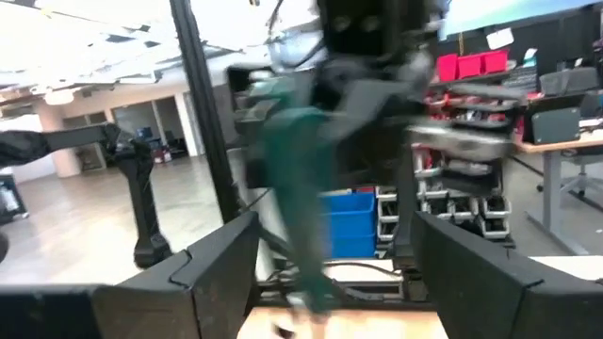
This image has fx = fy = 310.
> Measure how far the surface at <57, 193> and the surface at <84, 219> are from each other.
1.55 metres
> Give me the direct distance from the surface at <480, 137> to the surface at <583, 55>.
5.54 metres
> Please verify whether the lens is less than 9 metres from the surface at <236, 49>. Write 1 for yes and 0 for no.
1
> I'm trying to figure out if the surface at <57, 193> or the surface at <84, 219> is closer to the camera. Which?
the surface at <84, 219>
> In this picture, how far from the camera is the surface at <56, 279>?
2.94 metres
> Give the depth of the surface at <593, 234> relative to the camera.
2.18 metres
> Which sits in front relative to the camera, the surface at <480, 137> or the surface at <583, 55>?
the surface at <480, 137>
